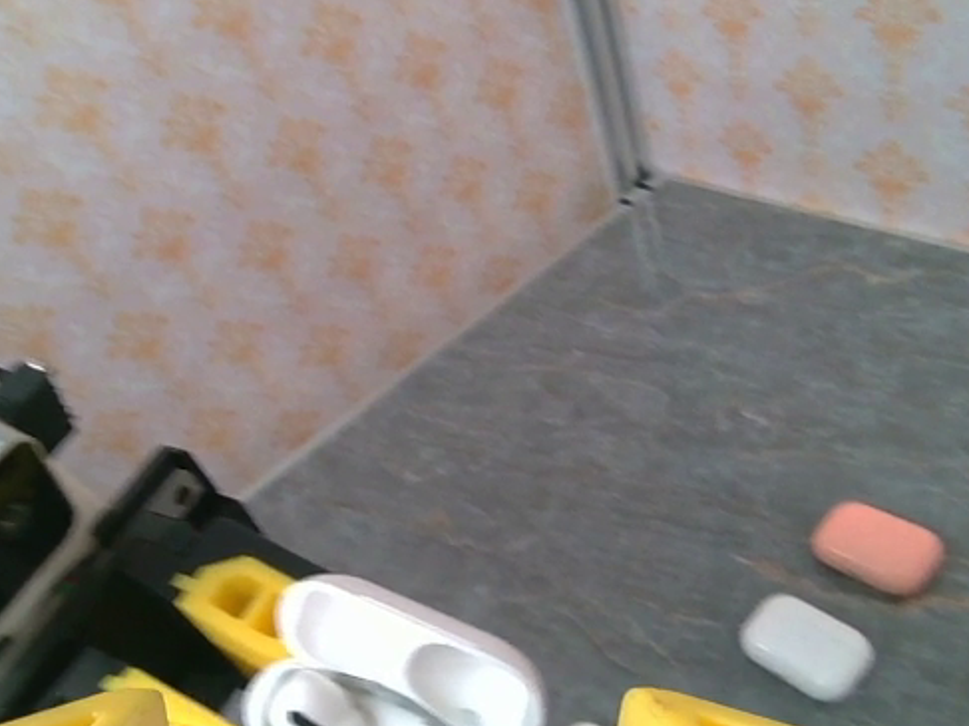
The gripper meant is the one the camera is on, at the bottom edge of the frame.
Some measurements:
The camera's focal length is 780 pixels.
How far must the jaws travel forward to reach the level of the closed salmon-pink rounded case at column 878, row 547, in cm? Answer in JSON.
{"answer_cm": 29.4}
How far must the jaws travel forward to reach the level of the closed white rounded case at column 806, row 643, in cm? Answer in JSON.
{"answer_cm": 25.5}
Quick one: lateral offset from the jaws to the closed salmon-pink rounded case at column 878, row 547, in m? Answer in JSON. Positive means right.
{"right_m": 0.275}
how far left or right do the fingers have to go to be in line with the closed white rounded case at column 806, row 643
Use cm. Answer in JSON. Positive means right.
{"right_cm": 22.4}
